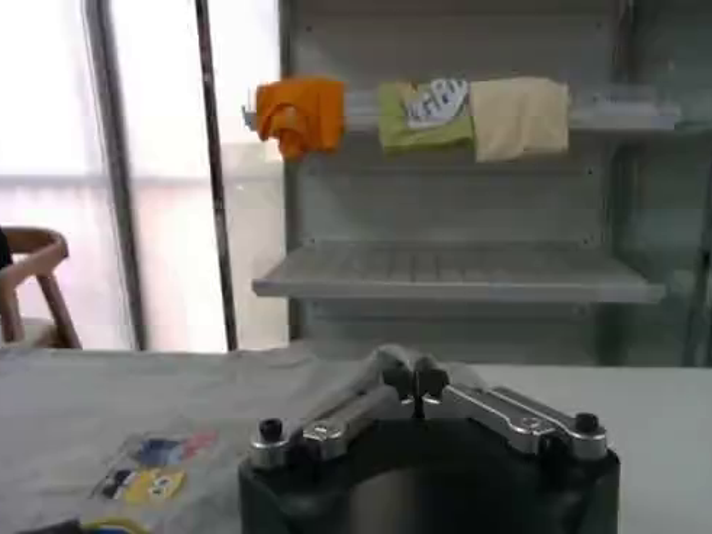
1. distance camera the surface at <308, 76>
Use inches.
Maybe 53.8 inches.
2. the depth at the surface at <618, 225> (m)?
I'd say 1.255 metres.
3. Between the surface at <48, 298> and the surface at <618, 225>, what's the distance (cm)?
Just about 167.9 centimetres.
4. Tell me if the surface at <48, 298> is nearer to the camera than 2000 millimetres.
yes
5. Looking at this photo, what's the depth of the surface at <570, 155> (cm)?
126.9 centimetres, roughly.
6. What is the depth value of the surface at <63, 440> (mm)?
Depth: 411 millimetres.
